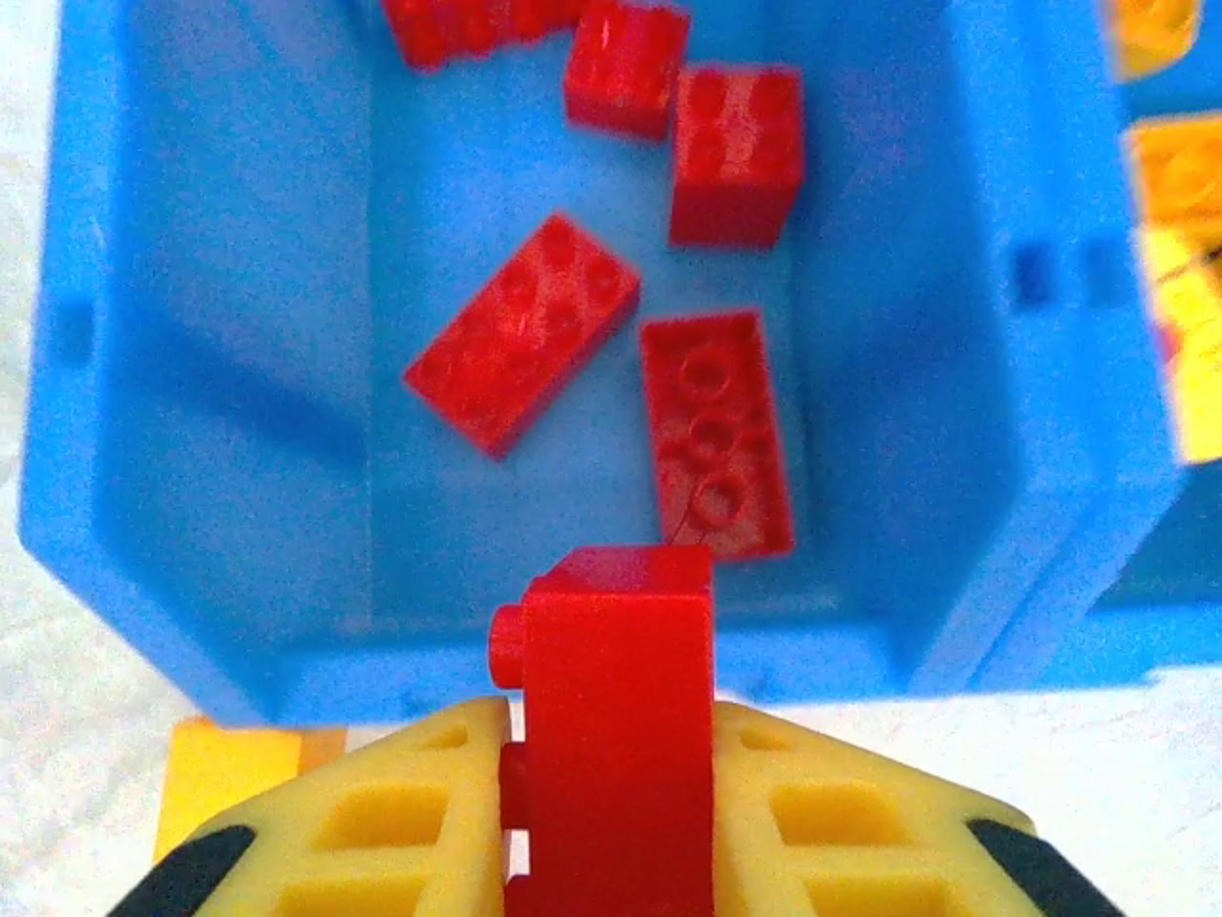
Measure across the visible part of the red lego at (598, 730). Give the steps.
Physical size ~ 1.8 cm
Edge pixels: (526, 730), (713, 730)
Size in pixels = 713 - 526 = 187 px
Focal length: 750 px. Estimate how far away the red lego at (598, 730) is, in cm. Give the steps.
Depth = focal length * physical size / size in pixels = 750 * 1.8 / 187 = 7.2 cm
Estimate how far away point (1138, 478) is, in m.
0.100
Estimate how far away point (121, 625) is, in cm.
12.1
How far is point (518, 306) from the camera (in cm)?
20.0
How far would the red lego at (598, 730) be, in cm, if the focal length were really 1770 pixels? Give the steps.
Depth = focal length * physical size / size in pixels = 1770 * 1.8 / 187 = 17.0 cm
